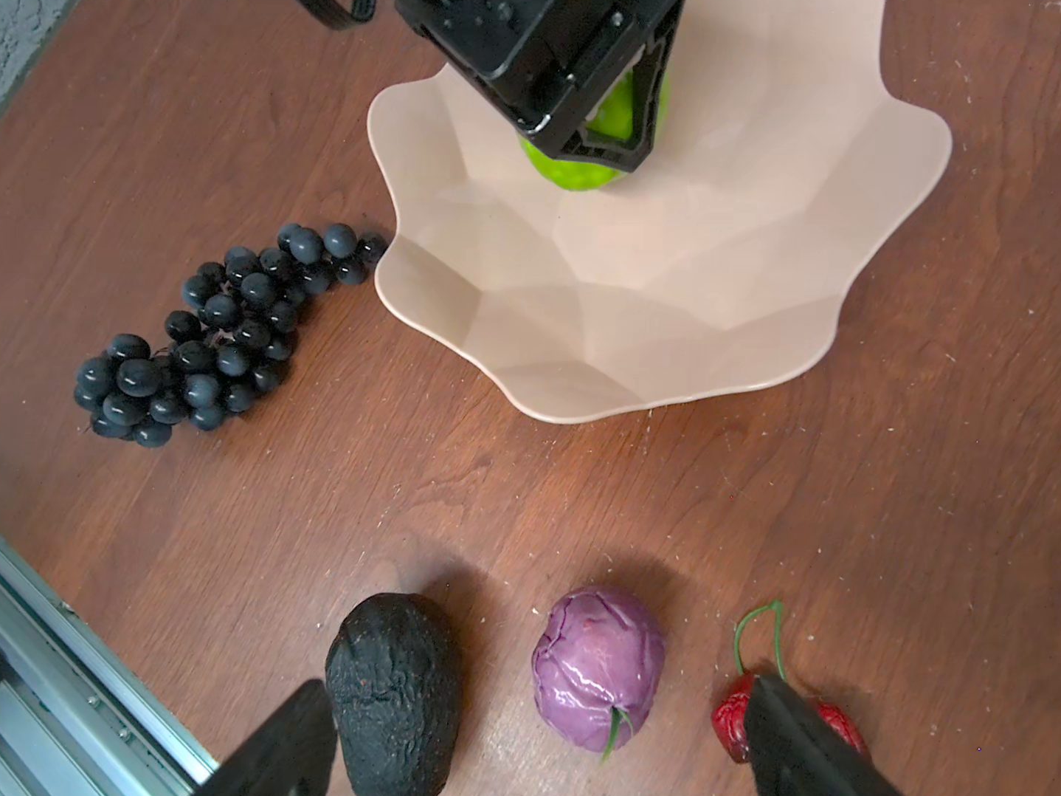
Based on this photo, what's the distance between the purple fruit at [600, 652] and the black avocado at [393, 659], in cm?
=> Approximately 8.7cm.
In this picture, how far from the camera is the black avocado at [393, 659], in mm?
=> About 210mm from the camera.
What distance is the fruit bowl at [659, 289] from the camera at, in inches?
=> 10.5in, roughly.
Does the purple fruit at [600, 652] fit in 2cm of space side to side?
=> no
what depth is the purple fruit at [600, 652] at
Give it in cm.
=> Estimated at 19.5cm.
